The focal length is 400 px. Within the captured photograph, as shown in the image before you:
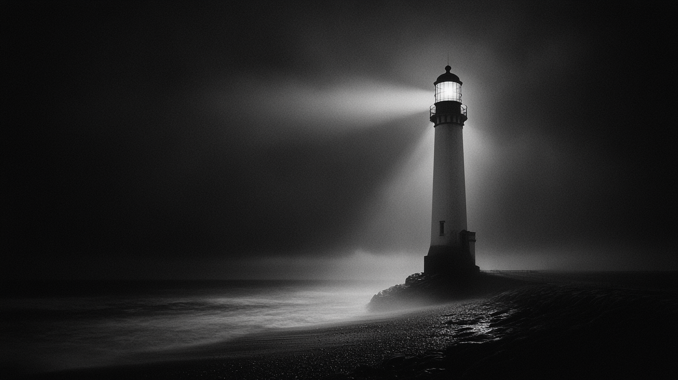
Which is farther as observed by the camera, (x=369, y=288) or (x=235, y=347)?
(x=369, y=288)

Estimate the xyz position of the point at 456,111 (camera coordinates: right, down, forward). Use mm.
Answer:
(6366, -4273, 21406)

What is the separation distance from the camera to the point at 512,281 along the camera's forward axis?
18031mm

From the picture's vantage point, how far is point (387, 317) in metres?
14.2

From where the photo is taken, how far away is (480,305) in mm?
12906

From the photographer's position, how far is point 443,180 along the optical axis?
69.1 ft

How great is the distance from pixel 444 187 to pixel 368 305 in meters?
8.10

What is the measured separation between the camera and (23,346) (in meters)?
14.9

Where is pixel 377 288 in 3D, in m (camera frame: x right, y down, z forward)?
(6.13, 15.63, 63.06)

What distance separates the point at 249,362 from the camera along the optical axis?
8930 millimetres

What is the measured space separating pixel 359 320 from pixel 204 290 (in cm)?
4626

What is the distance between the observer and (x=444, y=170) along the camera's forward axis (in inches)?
829

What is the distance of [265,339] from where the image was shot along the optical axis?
13156 mm

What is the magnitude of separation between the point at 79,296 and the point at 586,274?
174 ft

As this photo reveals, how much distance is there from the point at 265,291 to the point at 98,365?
40416 mm

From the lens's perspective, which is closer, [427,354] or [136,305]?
[427,354]

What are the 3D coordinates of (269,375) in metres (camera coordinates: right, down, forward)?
(-1.37, 3.63, 7.76)

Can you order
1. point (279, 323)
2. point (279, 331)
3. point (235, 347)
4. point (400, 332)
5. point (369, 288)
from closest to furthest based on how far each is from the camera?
point (400, 332) < point (235, 347) < point (279, 331) < point (279, 323) < point (369, 288)

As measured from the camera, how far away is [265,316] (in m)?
23.1

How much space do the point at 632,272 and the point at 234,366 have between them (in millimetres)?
67556

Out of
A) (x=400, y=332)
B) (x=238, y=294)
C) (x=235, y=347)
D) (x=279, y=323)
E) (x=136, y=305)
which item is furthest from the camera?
(x=238, y=294)

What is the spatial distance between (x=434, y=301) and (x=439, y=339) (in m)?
9.24

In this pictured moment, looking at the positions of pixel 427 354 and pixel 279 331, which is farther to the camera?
pixel 279 331
